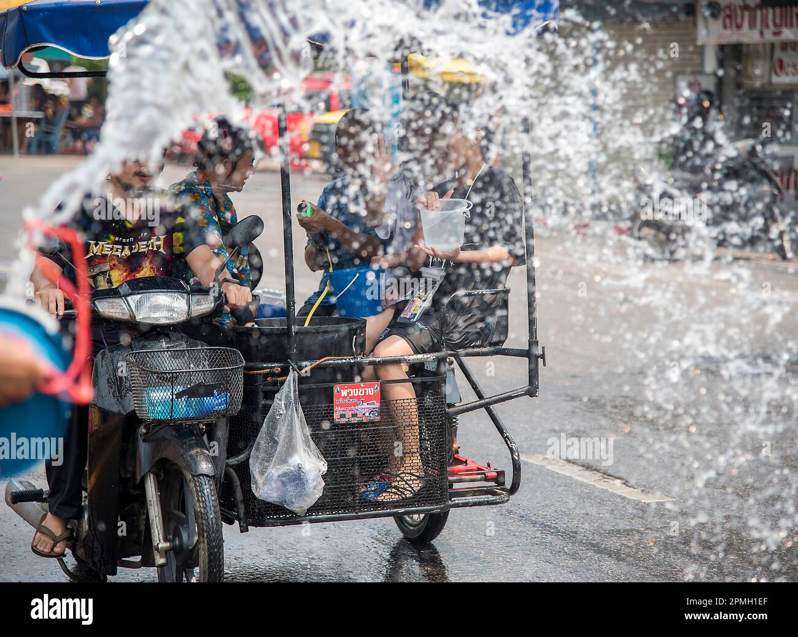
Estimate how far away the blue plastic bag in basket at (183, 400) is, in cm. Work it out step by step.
Opposite edges: (146, 404), (230, 400)
Actual span: about 26.5 cm
Apparent span = sqrt((230 - 146)^2 + (404 - 400)^2) = 84 px
Focal length: about 2060 px
Depth = focal length * actual span / apparent span = 2060 * 26.5 / 84 = 649.9 cm
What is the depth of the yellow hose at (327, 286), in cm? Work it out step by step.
Opposite edges: (328, 249), (306, 327)
Actual span: about 32.8 cm
Apparent span = sqrt((328 - 306)^2 + (327 - 249)^2) = 81 px
Depth = focal length * actual span / apparent span = 2060 * 32.8 / 81 = 834.2 cm
